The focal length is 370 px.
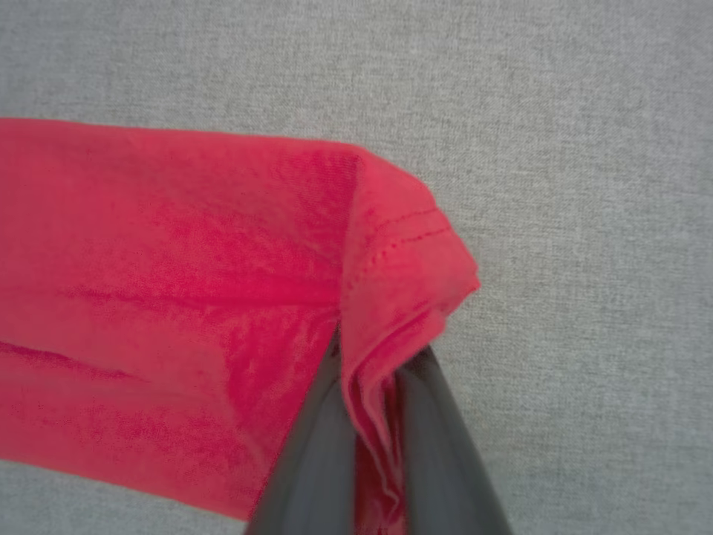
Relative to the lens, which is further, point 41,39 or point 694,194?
point 41,39

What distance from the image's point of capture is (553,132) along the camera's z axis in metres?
0.138

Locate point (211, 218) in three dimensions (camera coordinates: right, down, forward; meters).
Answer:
(-0.058, -0.019, 0.147)

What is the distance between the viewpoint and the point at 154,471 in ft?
0.478

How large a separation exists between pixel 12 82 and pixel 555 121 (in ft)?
0.762

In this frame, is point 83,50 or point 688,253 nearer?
point 688,253

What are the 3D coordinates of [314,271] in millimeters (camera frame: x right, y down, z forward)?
(-16, 2, 143)

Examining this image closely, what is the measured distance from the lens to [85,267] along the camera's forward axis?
0.150m

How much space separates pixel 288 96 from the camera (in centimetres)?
14.5

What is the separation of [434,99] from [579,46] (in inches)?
2.51

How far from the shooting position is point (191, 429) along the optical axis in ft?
0.479

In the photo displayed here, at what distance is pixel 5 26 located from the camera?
15.9 cm

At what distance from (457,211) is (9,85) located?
0.202 m

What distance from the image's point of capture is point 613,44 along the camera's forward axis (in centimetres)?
14.1

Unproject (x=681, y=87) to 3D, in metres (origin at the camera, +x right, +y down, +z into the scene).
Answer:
(0.130, -0.072, 0.138)

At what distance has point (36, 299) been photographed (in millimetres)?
151

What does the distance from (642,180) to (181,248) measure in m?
0.183

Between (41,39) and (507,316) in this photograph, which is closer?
(507,316)

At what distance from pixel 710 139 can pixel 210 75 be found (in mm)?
202

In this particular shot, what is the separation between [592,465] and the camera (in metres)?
0.131

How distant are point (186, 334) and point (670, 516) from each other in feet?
0.646
